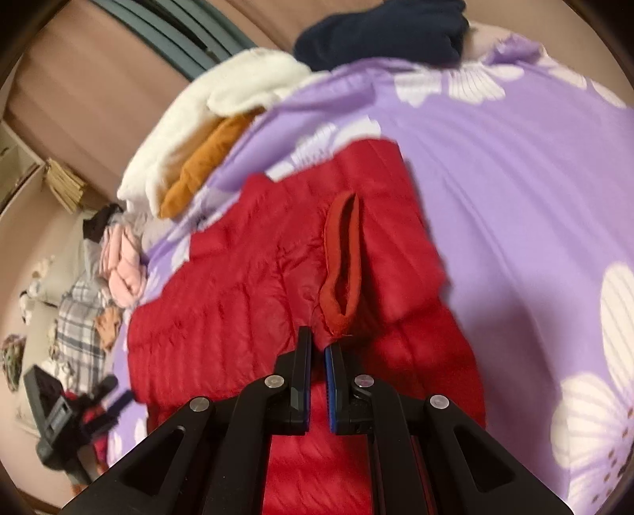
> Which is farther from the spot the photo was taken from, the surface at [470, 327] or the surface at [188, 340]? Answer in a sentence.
The surface at [188, 340] lies farther out.
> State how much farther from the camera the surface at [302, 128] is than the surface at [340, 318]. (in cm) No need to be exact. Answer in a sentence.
The surface at [302, 128] is farther by 24 centimeters.
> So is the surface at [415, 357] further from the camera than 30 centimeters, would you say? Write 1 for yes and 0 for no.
0
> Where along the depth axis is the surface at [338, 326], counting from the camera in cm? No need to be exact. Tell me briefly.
Roughly 11 centimeters.
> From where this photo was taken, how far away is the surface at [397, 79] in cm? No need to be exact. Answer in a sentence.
The camera is 27 centimeters from the surface at [397, 79].
